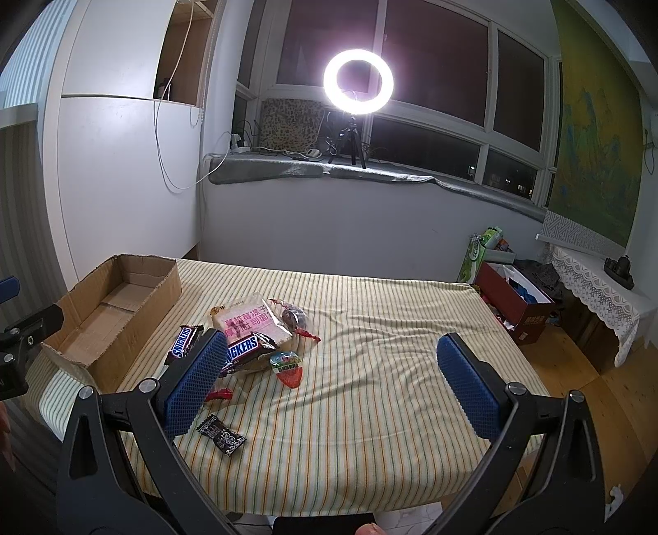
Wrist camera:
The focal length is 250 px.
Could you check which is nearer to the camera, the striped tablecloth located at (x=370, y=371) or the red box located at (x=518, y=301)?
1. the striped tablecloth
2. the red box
1

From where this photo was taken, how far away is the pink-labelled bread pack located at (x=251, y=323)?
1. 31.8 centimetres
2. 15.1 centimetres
1

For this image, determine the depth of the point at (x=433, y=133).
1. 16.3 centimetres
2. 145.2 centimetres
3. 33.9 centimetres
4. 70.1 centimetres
2

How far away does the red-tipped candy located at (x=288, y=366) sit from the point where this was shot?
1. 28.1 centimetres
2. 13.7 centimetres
1

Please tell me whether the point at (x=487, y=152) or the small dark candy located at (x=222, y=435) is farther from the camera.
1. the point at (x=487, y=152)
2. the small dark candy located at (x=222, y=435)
1

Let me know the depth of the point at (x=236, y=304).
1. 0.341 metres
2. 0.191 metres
1

